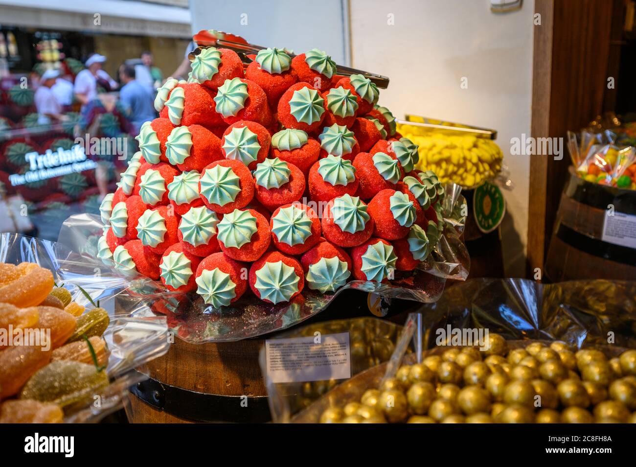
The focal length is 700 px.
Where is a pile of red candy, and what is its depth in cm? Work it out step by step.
Position in the image: (271, 184)
Endpoints: (103, 202), (434, 176)
Size in pixels = sqrt((434 - 103)^2 + (202 - 176)^2) = 332 px
Real size: about 36.2 cm
Distance = focal length * real size / size in pixels = 700 * 36.2 / 332 = 76.3 cm
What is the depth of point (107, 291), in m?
0.78
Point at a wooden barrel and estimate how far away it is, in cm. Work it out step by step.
Position in the image: (225, 373)
Endpoints: (128, 414), (416, 302)
Size in pixels = sqrt((416 - 128)^2 + (414 - 302)^2) = 309 px
Real size: about 33.0 cm
Distance = focal length * real size / size in pixels = 700 * 33.0 / 309 = 74.8 cm
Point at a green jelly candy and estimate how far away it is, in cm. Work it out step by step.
Position in the image: (65, 383)
Endpoints: (22, 388), (107, 378)
Size in pixels = sqrt((107 - 22)^2 + (388 - 378)^2) = 86 px
Real size: about 7.2 cm
Distance = focal length * real size / size in pixels = 700 * 7.2 / 86 = 58.6 cm
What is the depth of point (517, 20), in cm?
131.2
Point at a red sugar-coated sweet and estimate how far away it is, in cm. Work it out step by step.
Position in the image: (197, 106)
Endpoints: (169, 95), (222, 118)
Size in pixels = sqrt((222 - 169)^2 + (118 - 95)^2) = 58 px
Real size: about 6.5 cm
Distance = focal length * real size / size in pixels = 700 * 6.5 / 58 = 78.4 cm
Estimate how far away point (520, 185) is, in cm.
138.9
